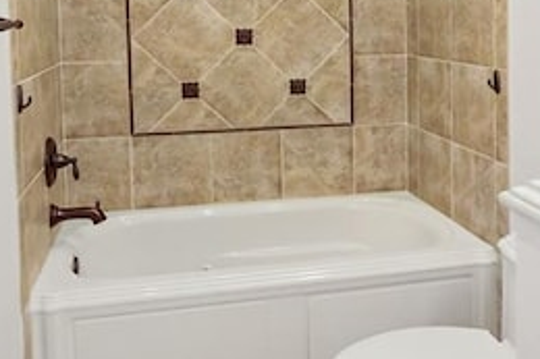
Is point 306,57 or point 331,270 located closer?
point 331,270

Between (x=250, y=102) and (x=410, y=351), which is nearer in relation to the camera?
(x=410, y=351)

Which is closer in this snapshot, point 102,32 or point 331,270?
point 331,270

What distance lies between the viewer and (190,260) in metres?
3.23

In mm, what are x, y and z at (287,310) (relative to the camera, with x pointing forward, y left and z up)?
(2490, -61, -420)

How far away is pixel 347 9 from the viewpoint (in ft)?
10.6

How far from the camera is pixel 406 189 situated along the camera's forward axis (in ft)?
11.2

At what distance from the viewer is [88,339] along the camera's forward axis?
94.3 inches

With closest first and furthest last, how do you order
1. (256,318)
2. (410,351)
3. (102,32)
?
1. (410,351)
2. (256,318)
3. (102,32)

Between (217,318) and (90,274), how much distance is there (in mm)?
776

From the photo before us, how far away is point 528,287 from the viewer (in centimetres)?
102

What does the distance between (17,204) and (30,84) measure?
16.5 inches

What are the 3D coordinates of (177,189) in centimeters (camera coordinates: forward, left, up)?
(327, 40, -4)

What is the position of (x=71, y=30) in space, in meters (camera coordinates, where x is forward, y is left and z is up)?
(3.04, 0.81, 0.61)

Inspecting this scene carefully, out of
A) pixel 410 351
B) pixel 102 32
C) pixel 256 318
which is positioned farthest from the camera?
pixel 102 32

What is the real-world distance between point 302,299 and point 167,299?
17.1 inches

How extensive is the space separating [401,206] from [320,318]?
2.83 feet

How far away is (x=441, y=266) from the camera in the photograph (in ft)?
8.37

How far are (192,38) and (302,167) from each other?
751 mm

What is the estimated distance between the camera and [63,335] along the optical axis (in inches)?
93.4

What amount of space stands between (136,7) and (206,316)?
1.36 metres

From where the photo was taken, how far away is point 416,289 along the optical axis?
101 inches

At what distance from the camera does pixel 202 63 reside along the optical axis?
10.4 feet
